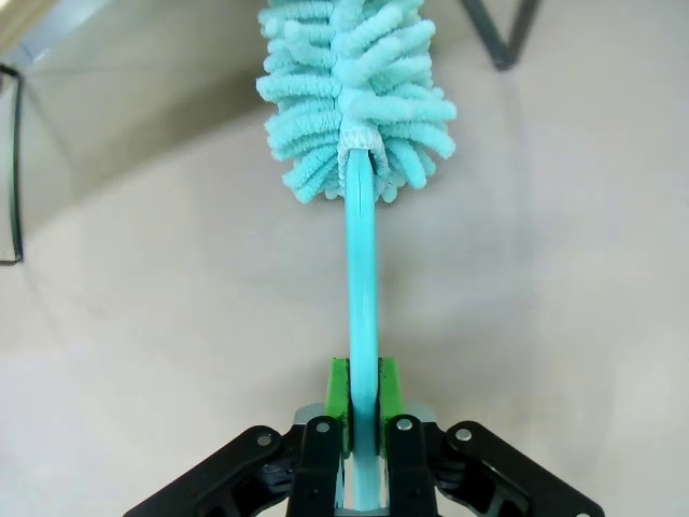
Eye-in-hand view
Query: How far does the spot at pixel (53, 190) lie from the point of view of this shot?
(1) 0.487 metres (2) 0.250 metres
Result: (2) 0.250 metres
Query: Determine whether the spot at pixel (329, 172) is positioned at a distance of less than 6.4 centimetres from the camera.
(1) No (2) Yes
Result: (1) No
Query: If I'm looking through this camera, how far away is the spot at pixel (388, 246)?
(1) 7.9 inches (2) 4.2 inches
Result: (1) 7.9 inches
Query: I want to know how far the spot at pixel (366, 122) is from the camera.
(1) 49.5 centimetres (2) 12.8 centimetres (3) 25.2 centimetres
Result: (2) 12.8 centimetres
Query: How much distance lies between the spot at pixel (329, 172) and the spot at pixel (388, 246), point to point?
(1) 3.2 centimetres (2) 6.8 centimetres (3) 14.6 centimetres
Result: (2) 6.8 centimetres
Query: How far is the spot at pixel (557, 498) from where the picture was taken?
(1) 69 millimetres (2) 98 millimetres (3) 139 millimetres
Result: (1) 69 millimetres
